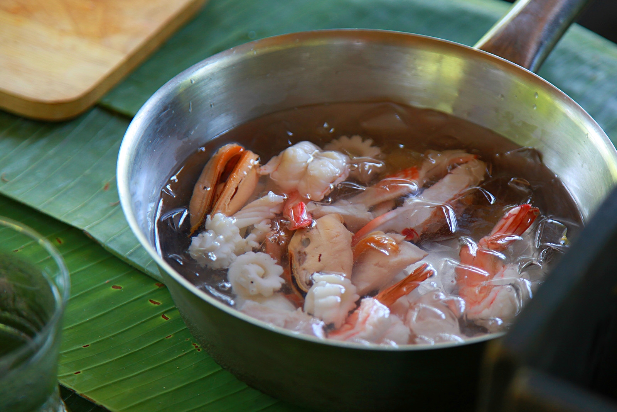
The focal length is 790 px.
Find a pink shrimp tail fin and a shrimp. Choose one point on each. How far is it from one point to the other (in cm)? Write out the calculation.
Pink shrimp tail fin: at (405, 285), depth ≈ 29.5 cm
Shrimp: at (391, 189), depth ≈ 34.4 cm
Gap across the image ≈ 3.7 cm
Depth gap = 34.4 - 29.5 = 4.9 cm
Total distance = √(gap across the image² + depth gap²) = √(3.7² + 4.9²) = 6.1 cm
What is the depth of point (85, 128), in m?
0.435
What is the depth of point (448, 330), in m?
0.284
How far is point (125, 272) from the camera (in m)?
0.360
